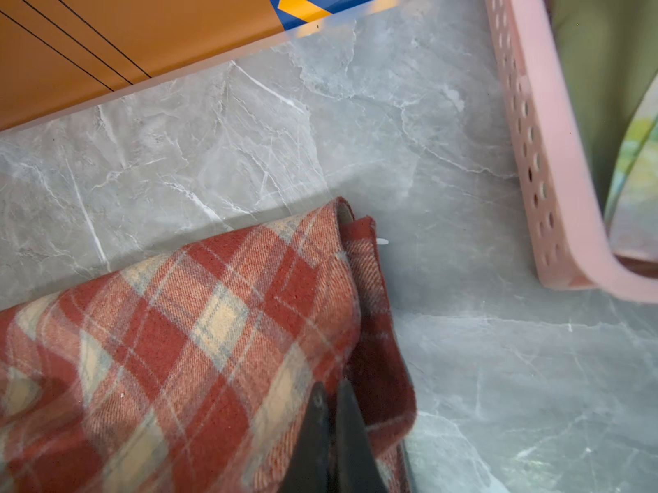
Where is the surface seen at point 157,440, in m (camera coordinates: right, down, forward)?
(-0.124, 0.131, 0.206)

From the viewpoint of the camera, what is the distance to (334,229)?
17.8cm

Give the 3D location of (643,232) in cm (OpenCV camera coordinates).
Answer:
(12.4, -0.5, 10.7)

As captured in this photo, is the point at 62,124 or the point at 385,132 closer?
the point at 385,132

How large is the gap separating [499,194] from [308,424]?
17.2 cm

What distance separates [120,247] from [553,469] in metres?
0.379

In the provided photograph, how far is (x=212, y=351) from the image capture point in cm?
20.0

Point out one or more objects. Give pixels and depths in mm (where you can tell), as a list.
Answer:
- pink basket [545,171]
- olive green skirt [596,85]: 139 mm

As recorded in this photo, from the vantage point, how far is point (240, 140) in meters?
0.263

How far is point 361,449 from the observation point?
0.067 meters

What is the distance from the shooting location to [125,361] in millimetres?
223

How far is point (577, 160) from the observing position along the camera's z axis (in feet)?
0.311

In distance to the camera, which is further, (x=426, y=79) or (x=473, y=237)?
(x=426, y=79)

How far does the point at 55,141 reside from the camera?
37.8cm

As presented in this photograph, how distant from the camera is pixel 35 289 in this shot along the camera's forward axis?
1.065 feet

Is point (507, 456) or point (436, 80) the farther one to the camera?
point (436, 80)

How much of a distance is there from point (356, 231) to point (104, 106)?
38.8 centimetres

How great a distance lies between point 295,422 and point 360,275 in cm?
8.1
